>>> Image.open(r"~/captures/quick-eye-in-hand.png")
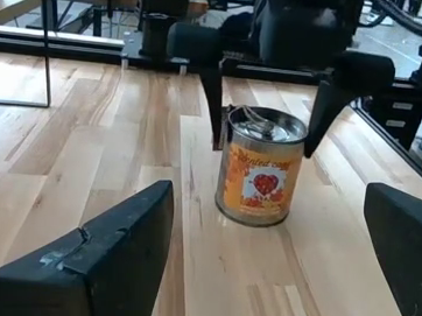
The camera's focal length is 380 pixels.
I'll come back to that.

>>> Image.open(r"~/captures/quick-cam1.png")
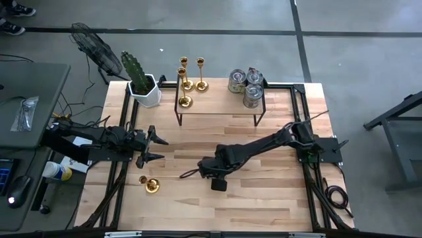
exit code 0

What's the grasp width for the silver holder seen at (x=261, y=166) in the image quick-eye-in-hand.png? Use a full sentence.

The breadth of the silver holder seen at (x=261, y=166) in the image quick-eye-in-hand.png is about 7.4cm.

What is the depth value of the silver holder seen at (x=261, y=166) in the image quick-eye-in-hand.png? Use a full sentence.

The range from the camera to the silver holder seen at (x=261, y=166) in the image quick-eye-in-hand.png is 33.3cm.

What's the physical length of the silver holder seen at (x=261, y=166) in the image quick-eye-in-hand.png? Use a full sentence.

The real-world length of the silver holder seen at (x=261, y=166) in the image quick-eye-in-hand.png comes to approximately 11.4cm.

